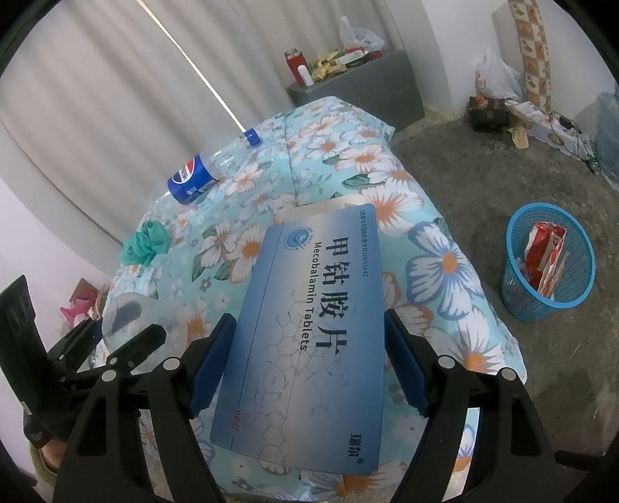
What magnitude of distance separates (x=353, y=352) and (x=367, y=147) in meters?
0.248

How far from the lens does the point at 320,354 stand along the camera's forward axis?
85 mm

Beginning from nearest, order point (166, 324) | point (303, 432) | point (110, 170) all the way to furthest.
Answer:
1. point (303, 432)
2. point (166, 324)
3. point (110, 170)

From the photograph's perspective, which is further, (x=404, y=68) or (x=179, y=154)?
(x=179, y=154)

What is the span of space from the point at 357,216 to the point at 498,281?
0.638 m

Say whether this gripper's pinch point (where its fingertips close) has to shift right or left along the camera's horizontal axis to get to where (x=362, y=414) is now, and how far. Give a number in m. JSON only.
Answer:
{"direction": "right", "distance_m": 0.017}

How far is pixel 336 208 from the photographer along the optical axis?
22.3 cm

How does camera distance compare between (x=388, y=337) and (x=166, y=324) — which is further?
(x=166, y=324)

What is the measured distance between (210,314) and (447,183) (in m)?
0.878

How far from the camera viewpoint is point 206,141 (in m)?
1.023

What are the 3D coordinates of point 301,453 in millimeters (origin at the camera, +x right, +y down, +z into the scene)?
(-2, 69, 63)

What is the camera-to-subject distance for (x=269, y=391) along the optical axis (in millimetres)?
82

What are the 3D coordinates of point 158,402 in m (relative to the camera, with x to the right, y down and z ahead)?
(-0.045, 0.044, 0.051)

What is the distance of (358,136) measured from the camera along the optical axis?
0.928ft

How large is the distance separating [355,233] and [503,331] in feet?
0.414

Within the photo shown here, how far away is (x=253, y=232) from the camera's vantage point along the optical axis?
24.5 centimetres

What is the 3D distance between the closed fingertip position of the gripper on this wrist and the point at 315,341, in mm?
40

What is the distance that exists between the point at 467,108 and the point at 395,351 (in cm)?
136.9

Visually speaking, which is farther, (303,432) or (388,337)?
(388,337)

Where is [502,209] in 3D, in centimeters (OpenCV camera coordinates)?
(65.1, -15.8, 58.5)

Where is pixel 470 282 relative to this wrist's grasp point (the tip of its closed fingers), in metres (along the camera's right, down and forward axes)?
(0.110, -0.019, 0.004)

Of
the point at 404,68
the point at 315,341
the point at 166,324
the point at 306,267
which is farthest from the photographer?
the point at 404,68

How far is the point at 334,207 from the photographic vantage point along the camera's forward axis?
0.734 ft

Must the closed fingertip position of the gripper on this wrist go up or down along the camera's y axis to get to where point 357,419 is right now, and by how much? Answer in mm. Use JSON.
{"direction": "down", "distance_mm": 18}

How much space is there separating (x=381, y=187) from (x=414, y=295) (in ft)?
0.369

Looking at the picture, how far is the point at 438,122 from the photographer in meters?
0.947

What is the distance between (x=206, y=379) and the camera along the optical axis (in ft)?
0.240
